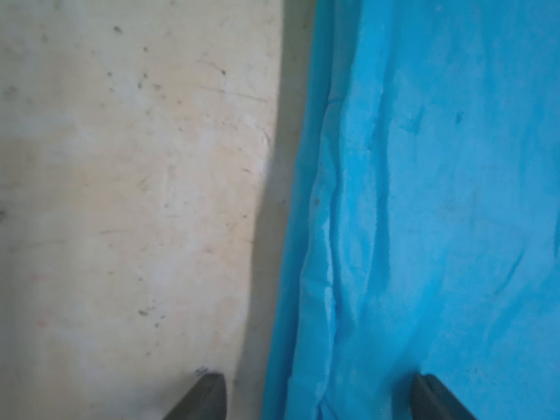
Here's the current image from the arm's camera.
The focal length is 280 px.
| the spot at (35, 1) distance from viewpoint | 0.08 meters |
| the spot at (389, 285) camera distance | 0.08 meters |
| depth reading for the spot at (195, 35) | 0.08 meters |
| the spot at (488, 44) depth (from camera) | 0.08 meters |
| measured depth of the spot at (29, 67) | 0.08 meters |
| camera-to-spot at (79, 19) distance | 0.08 meters |
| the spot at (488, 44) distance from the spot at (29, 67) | 0.13 meters |
